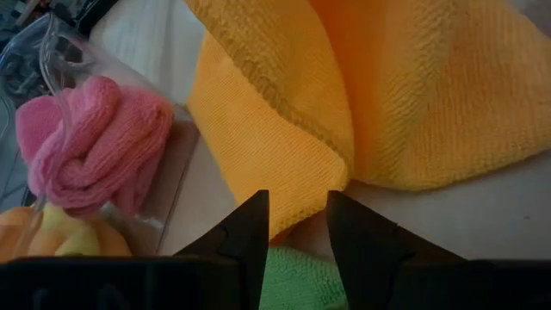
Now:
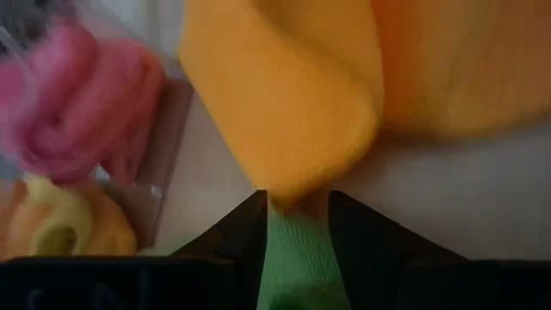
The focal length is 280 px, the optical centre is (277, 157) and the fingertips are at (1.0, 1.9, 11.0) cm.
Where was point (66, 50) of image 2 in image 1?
[96, 95]
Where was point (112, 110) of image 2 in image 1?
[129, 150]
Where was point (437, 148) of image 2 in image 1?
[398, 195]
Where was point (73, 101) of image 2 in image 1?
[98, 140]
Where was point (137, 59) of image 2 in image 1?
[153, 106]
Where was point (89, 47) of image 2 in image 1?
[115, 93]
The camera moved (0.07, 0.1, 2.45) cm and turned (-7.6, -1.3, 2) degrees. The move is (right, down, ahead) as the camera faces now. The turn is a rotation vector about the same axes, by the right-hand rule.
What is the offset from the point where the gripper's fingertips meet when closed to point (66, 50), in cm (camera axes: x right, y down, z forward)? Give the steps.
Same point in image 1: (96, 95)
Lens distortion: small
With the camera's turn undone = (96, 95) rotated by (7.6, 1.3, -2) degrees = (96, 62)
Disparity in x = 96 - 66 = 30 px
Pixels from centre = 96 - 277 = -181 px
Depth = (focal length · move right - pixels from centre · move ahead) / disparity = (280 · 0.07 - (-181) · 2.45) / 30 = (19.6 - (-443.45)) / 30 = 463.05 / 30 = 15.4 cm
Right of the camera ≈ -11.8 cm
Down from the camera ≈ -6.0 cm
From the fingertips = (right, down, depth) - fingertips = (-11.8, -6.0, 15.4) - (1.0, 1.9, 11.0) = (-12.8, -7.9, 4.4) cm
Between the fingers? no
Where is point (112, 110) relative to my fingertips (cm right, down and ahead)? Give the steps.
Same point in image 1: (129, 150)
Lens distortion: small
With the camera's turn undone = (129, 150) rotated by (7.6, 1.3, -2) degrees = (135, 118)
Disparity in x = 135 - 112 = 23 px
Pixels from centre = 135 - 277 = -142 px
Depth = (focal length · move right - pixels from centre · move ahead) / disparity = (280 · 0.07 - (-142) · 2.45) / 23 = (19.6 - (-347.9)) / 23 = 367.5 / 23 = 16.0 cm
Right of the camera = (x - centre x) · depth / focal length = (112 - 277) · 16.0 / 280 = -9.4 cm
Down from the camera = (y - centre y) · depth / focal length = (110 - 157) · 16.0 / 280 = -2.7 cm
From the fingertips = (right, down, depth) - fingertips = (-9.4, -2.7, 16.0) - (1.0, 1.9, 11.0) = (-10.4, -4.6, 5.0) cm
Between the fingers? no
